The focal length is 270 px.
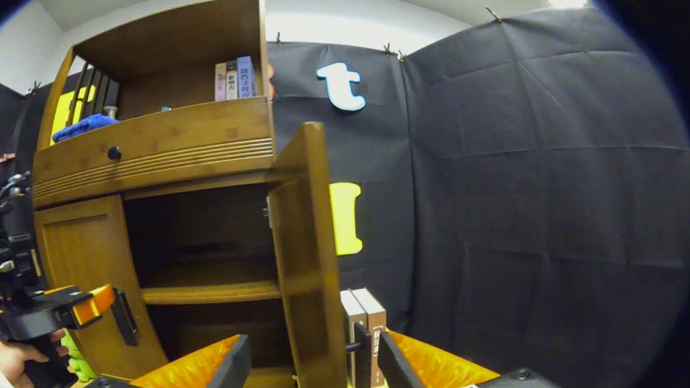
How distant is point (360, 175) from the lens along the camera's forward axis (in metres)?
1.07

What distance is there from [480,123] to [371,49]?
27.78 inches

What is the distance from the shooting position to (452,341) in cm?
91.9

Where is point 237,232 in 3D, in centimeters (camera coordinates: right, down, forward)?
(-33.2, 13.3, 75.2)

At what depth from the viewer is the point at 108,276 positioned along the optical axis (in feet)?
1.00

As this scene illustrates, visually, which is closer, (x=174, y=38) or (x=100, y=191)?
(x=100, y=191)

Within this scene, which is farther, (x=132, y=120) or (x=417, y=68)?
(x=417, y=68)

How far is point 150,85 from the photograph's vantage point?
26.18 inches

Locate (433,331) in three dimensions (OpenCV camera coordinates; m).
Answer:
(0.436, 0.701, 1.018)

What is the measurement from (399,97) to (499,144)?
0.56 metres

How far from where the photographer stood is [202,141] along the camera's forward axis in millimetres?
373

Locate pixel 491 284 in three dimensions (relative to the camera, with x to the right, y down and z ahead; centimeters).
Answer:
(56.7, 36.2, 82.7)

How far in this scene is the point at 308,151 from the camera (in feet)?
0.47

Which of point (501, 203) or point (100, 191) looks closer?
point (100, 191)

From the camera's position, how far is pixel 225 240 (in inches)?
29.07

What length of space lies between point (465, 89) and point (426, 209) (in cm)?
60.8

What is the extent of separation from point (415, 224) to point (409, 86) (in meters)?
0.76

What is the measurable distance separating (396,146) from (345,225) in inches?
18.13

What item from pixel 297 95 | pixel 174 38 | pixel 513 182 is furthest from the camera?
pixel 297 95

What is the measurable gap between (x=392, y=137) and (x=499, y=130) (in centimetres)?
48.0

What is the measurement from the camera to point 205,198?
72.8 cm

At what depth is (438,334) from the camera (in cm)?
99.0

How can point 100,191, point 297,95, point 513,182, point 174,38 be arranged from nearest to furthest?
point 100,191 → point 174,38 → point 513,182 → point 297,95
